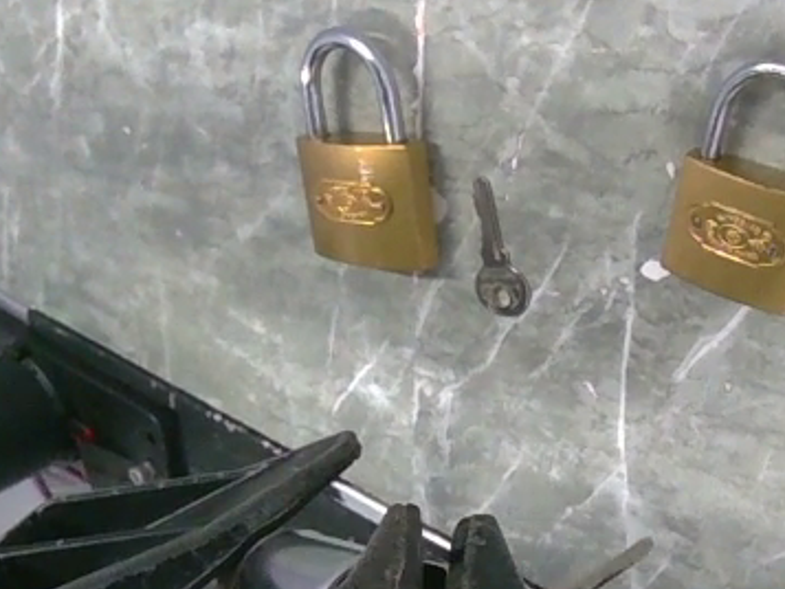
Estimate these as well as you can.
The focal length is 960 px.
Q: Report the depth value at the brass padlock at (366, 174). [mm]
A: 291 mm
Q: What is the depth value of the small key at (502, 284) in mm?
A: 297 mm
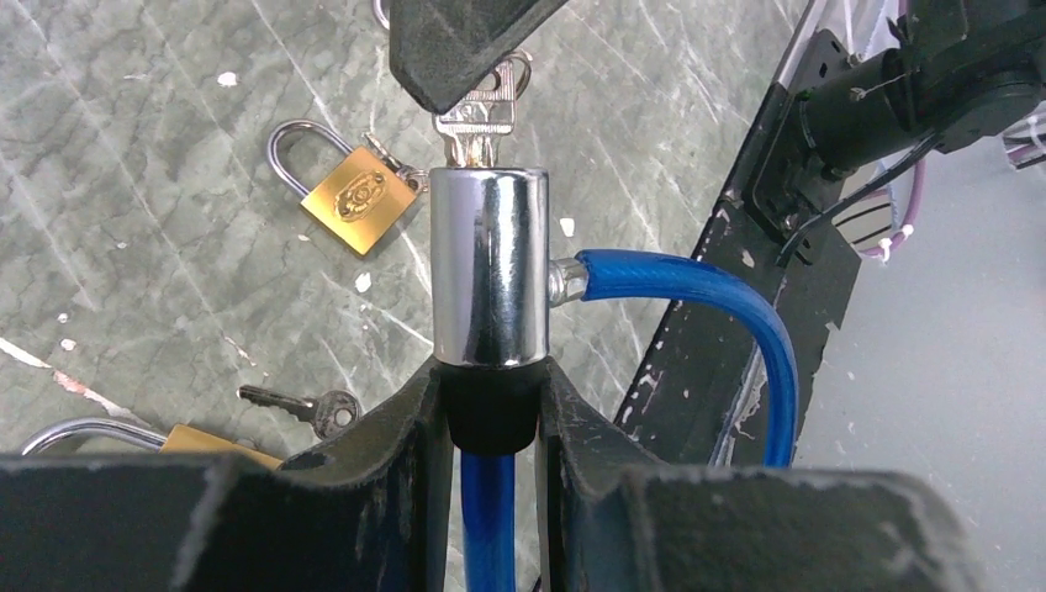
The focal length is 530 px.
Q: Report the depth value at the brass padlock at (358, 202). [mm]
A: 210 mm
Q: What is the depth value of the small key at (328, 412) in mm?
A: 201 mm
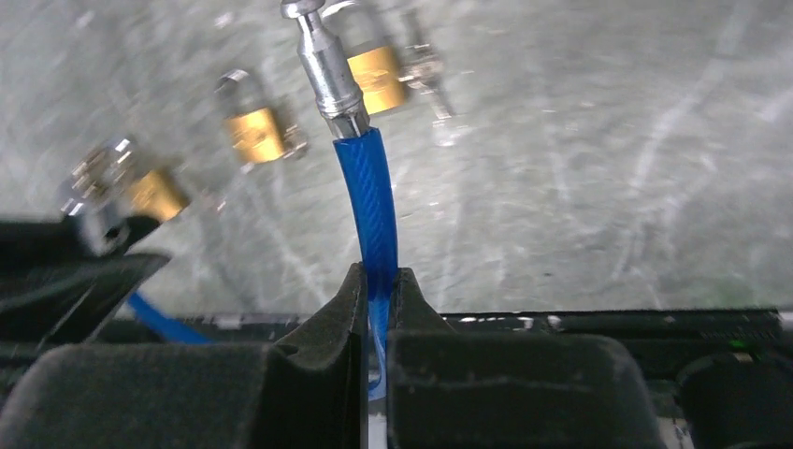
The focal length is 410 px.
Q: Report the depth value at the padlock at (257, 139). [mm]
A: 258 mm
